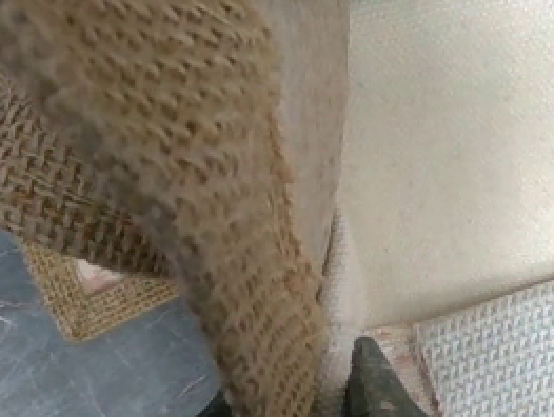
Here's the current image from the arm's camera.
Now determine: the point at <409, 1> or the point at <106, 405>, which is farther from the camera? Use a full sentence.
For the point at <409, 1> versus the point at <106, 405>, the deeper object is the point at <106, 405>.
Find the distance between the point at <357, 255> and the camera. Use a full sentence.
The point at <357, 255> sits 14.8 centimeters from the camera.
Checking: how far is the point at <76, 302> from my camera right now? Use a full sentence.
The point at <76, 302> sits 24.7 centimeters from the camera.
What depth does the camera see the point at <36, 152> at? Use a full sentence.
The point at <36, 152> appears at a camera distance of 9.8 centimeters.
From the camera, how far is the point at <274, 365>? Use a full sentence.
The distance from the camera to the point at <274, 365> is 8.6 centimeters.
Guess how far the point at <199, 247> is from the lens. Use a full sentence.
The point at <199, 247> lies at roughly 6.5 centimeters from the camera.
